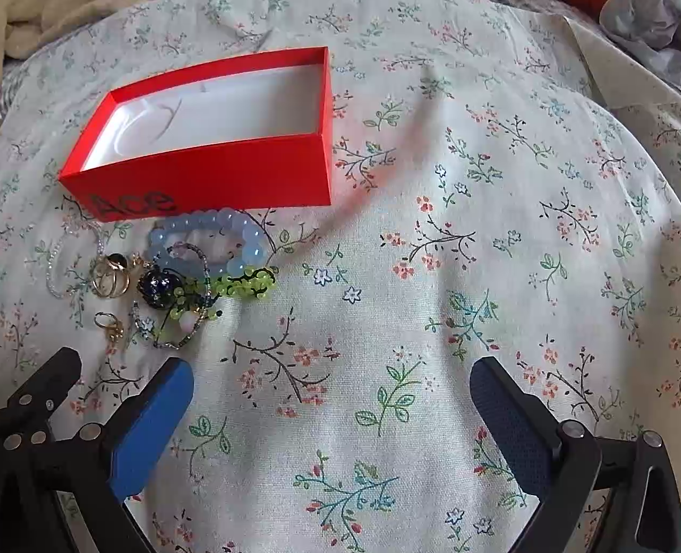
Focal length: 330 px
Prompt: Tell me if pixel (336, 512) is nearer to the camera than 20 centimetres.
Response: yes

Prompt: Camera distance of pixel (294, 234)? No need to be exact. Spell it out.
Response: nineteen centimetres

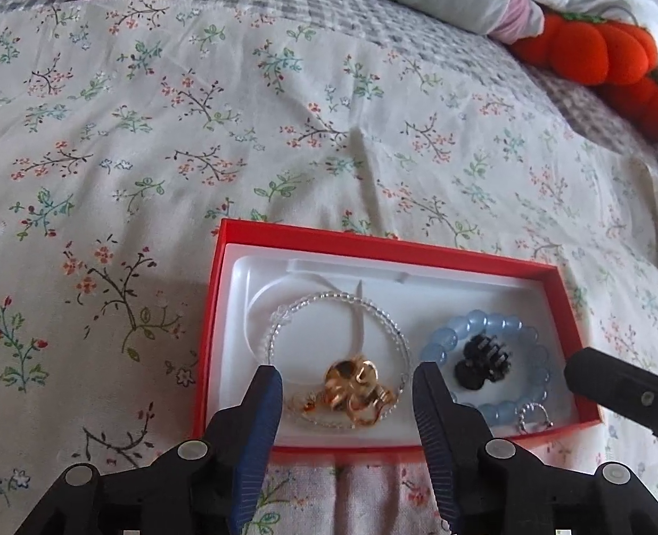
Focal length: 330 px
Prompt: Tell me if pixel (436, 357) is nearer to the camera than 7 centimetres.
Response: no

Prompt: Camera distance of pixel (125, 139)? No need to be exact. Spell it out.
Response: twenty-six centimetres

